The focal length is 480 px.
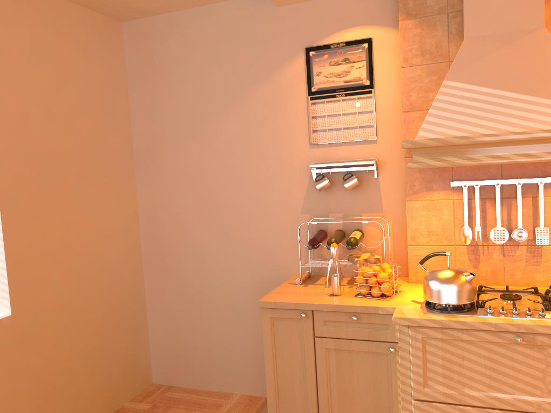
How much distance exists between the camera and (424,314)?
2.18 meters

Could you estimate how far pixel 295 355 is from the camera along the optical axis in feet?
8.43

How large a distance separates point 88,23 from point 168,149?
959 millimetres

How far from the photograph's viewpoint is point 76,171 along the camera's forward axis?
2988 millimetres

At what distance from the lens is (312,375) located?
2534 millimetres

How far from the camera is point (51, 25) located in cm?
284

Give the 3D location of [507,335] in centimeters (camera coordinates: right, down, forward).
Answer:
(99, 55, 203)

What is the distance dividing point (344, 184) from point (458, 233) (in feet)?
2.30

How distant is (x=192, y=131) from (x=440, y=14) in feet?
5.67

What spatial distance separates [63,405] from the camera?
283 cm

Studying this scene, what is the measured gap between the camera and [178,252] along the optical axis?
3463mm

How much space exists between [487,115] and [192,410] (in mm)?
2566

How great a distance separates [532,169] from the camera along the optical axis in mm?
2472

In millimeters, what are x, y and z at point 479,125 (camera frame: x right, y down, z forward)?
(901, -357, 2106)

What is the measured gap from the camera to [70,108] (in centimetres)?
295

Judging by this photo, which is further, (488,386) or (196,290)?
(196,290)

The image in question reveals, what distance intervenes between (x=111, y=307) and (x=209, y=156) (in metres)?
1.23

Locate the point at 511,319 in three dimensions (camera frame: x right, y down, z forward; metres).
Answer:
(1.02, 0.49, 2.05)

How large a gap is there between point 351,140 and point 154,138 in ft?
4.70

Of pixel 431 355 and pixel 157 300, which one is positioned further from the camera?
pixel 157 300

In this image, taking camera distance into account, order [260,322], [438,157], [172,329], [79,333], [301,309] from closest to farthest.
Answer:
[438,157] → [301,309] → [79,333] → [260,322] → [172,329]

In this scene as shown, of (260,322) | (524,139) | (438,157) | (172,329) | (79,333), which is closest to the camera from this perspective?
(524,139)

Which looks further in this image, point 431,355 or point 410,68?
point 410,68
